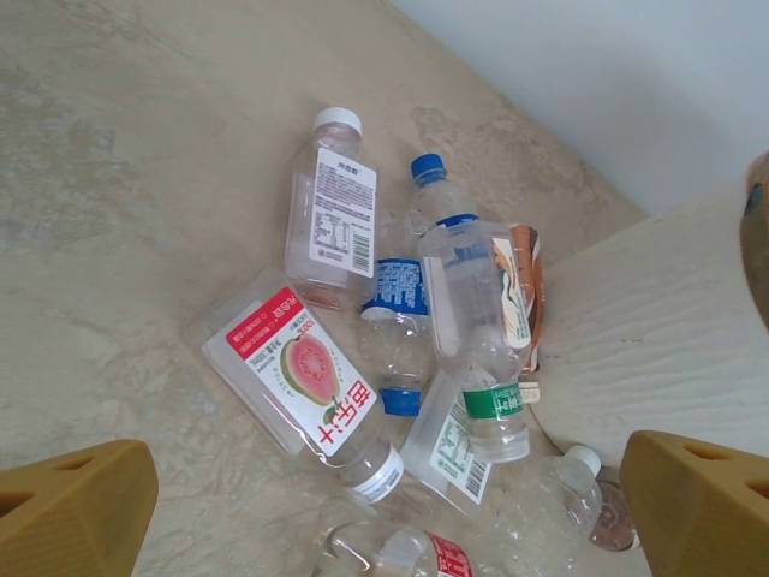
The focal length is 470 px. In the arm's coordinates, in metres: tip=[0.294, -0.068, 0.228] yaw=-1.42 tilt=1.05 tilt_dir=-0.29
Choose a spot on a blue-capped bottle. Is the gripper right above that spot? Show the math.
Blue-capped bottle: pixel (393, 329)
Where the gripper would land: (144, 488)
Error right in the picture ≈ 0.141 m
Error up in the picture ≈ 0.112 m
Picture right, in the arm's axes = (cos(yaw), sin(yaw)) = (cos(-1.42), sin(-1.42)) = (0.150, -0.989)
Picture up, in the arm's axes = (-sin(yaw), cos(yaw)) = (0.989, 0.150)
Move = error right × picture right + error up × picture up = 0.141 × (0.150, -0.989) + 0.112 × (0.989, 0.150) = (0.132, -0.123) m
New position = tip + move = (0.294, -0.068) + (0.132, -0.123) = (0.426, -0.191) m
Distance to move = √(0.132² + (-0.123)²) = 0.180 m
Lined up (within 0.02 m)? 0.180 ≥ 0.02, so no
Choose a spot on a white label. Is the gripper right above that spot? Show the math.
White label: pixel (343, 225)
Where the gripper would land: (144, 488)
Error right in the picture ≈ 0.086 m
Error up in the picture ≈ 0.175 m
Picture right, in the arm's axes = (cos(yaw), sin(yaw)) = (cos(-1.42), sin(-1.42)) = (0.150, -0.989)
Picture up, in the arm's axes = (-sin(yaw), cos(yaw)) = (0.989, 0.150)
Move = error right × picture right + error up × picture up = 0.086 × (0.150, -0.989) + 0.175 × (0.989, 0.150) = (0.186, -0.059) m
New position = tip + move = (0.294, -0.068) + (0.186, -0.059) = (0.480, -0.127) m
Distance to move = √(0.186² + (-0.059)²) = 0.195 m
Lined up (within 0.02 m)? 0.195 ≥ 0.02, so no
